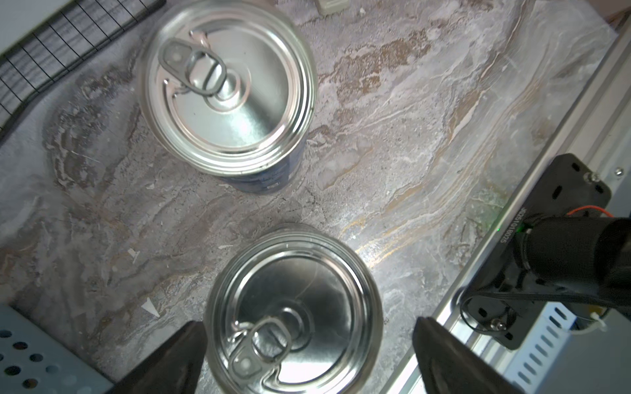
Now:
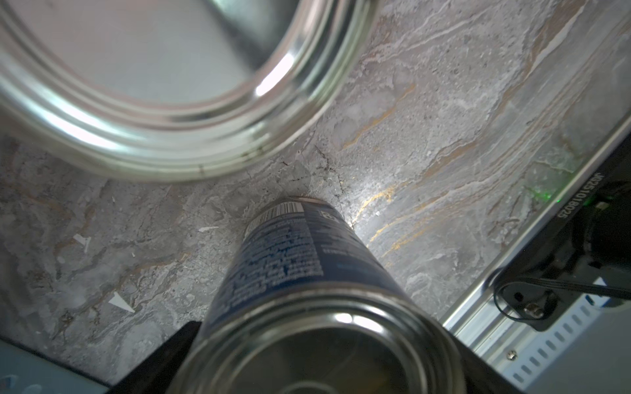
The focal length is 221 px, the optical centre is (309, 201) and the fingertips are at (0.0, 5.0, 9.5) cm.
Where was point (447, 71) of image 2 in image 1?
[393, 139]
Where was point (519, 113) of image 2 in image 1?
[450, 165]
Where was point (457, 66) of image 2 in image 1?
[400, 136]
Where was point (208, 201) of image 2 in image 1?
[228, 225]
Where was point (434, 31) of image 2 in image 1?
[381, 116]
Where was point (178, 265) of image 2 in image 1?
[200, 276]
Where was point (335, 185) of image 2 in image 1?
[320, 214]
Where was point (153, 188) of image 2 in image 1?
[190, 215]
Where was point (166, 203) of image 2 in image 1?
[197, 226]
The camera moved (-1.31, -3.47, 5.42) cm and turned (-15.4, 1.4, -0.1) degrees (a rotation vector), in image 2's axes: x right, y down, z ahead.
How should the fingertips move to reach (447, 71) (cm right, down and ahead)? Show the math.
Same point in image 1: (393, 139)
Lens distortion: small
Corrected for the turn = (393, 139) rotated by (15.4, -1.4, 0.1) degrees = (397, 69)
Disparity in x = 397 − 447 = -50 px
Pixels from centre = 397 − 309 = 88 px
Depth = (focal length × move right − pixels from centre × move ahead) ÷ disparity = (221 × (-1.31) − 88 × 5.42) ÷ (-50) = (-289.51 − 476.96) ÷ (-50) = -766.47 ÷ (-50) = 15.3 cm
Right of the camera ≈ 9.6 cm
Down from the camera ≈ -8.4 cm
From the fingertips = (right, down, depth) − fingertips = (9.6, -8.4, 15.3) − (0.0, 5.0, 9.5) = (9.6, -13.4, 5.8) cm
Is that point where the fingertips would close? no
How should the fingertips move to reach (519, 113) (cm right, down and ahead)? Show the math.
Same point in image 1: (450, 165)
Lens distortion: small
Corrected for the turn = (450, 165) rotated by (15.4, -1.4, 0.1) degrees = (454, 101)
Disparity in x = 454 − 519 = -65 px
Pixels from centre = 454 − 309 = 145 px
Depth = (focal length × move right − pixels from centre × move ahead) ÷ disparity = (221 × (-1.31) − 145 × 5.42) ÷ (-65) = (-289.51 − 785.9) ÷ (-65) = -1075.41 ÷ (-65) = 16.5 cm
Right of the camera ≈ 15.7 cm
Down from the camera ≈ -6.2 cm
From the fingertips = (right, down, depth) − fingertips = (15.7, -6.2, 16.5) − (0.0, 5.0, 9.5) = (15.7, -11.2, 7.0) cm
Is that point where the fingertips would close? no
